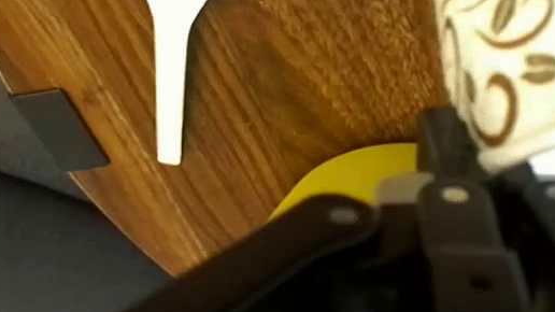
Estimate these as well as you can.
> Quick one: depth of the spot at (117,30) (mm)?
The spot at (117,30) sits about 324mm away.
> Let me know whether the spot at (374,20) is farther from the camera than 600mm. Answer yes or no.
no
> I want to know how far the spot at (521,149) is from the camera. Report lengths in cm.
Close to 13.6cm.
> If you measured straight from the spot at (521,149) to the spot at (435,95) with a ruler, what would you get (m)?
My estimate is 0.195m.
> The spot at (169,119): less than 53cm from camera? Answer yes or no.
yes
